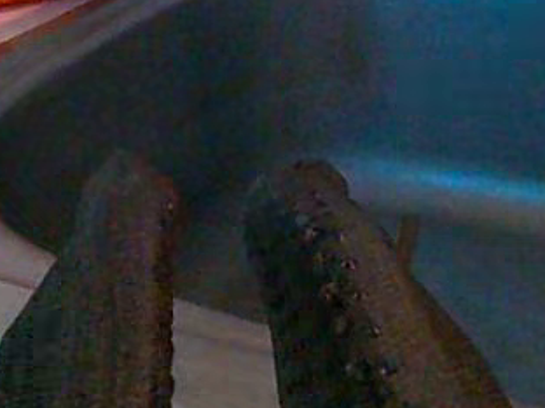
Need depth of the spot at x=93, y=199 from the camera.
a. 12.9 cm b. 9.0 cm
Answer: b
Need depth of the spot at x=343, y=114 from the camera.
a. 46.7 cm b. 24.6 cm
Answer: a
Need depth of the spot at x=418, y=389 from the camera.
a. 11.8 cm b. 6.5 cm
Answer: b
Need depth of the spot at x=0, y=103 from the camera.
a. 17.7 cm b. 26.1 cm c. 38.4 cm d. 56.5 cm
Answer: b
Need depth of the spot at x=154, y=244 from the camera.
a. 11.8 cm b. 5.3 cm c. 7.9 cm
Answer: c
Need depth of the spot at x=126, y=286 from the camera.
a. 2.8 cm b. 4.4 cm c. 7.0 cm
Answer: c
